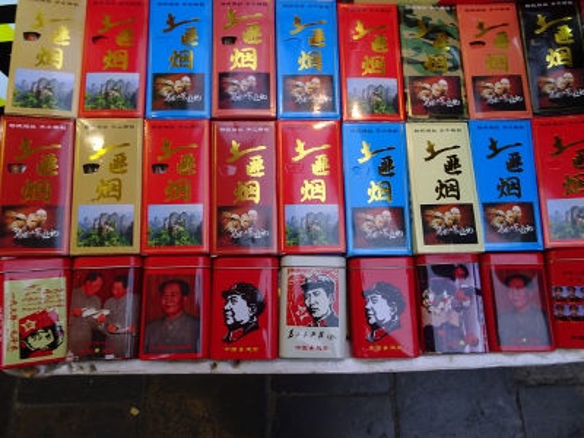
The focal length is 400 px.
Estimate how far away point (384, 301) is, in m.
0.385
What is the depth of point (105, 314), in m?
0.374
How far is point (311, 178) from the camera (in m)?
0.397
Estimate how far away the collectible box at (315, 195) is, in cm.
40.9
